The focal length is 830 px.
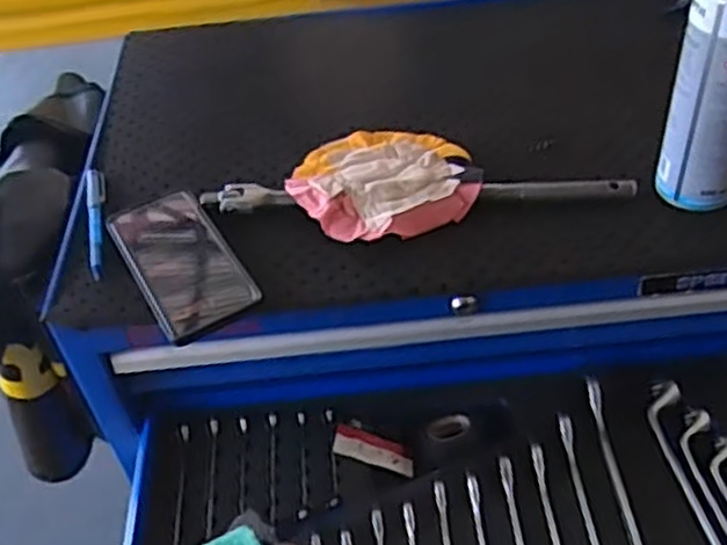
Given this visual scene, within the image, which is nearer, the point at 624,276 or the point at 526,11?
the point at 624,276

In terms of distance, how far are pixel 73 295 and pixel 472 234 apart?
0.319 m

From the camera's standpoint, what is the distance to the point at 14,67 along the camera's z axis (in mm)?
2487

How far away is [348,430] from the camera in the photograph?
72.1 cm

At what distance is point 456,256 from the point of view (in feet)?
2.126

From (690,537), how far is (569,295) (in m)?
0.207

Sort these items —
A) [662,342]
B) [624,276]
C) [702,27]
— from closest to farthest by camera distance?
[702,27] → [624,276] → [662,342]

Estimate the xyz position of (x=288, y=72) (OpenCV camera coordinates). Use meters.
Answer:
(-0.075, -0.200, 0.822)

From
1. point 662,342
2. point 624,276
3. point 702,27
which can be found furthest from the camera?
point 662,342

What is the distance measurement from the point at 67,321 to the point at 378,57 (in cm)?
38.2

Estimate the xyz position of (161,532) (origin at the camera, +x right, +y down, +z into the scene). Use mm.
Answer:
(-169, 218, 698)

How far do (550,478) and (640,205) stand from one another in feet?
0.769

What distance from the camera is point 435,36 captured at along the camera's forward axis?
786 millimetres

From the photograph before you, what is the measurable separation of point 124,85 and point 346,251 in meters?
0.344

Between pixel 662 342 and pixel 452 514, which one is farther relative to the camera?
pixel 662 342

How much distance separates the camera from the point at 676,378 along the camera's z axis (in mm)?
728

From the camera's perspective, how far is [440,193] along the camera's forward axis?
0.673 metres

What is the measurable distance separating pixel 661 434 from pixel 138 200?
496 millimetres

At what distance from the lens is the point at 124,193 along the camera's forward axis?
741 mm

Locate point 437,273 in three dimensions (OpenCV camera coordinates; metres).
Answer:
(0.058, 0.000, 0.642)

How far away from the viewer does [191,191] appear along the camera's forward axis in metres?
0.732

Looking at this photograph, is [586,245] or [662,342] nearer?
[586,245]

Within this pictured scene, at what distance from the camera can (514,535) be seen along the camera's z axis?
651 millimetres
